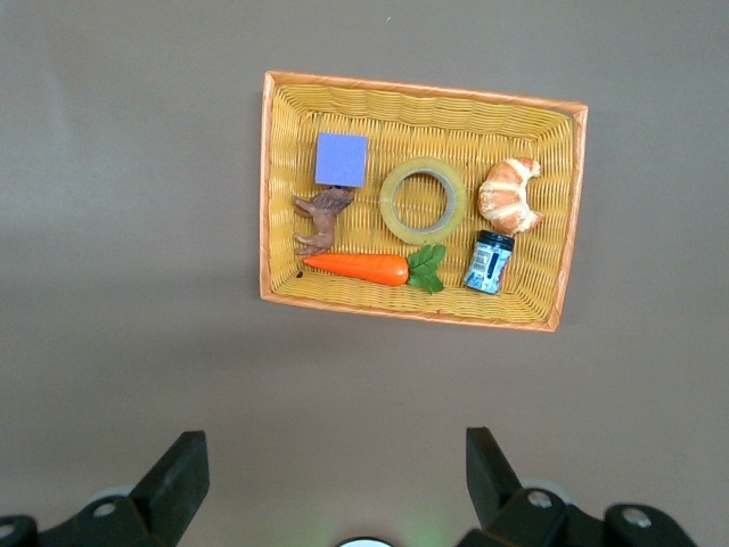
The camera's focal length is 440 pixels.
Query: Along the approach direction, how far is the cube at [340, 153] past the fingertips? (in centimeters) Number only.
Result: 39.3
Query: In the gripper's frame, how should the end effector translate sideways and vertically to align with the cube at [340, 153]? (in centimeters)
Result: left: 1.8, up: 16.4
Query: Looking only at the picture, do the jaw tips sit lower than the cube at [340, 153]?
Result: yes
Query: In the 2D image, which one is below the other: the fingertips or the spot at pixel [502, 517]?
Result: the spot at pixel [502, 517]
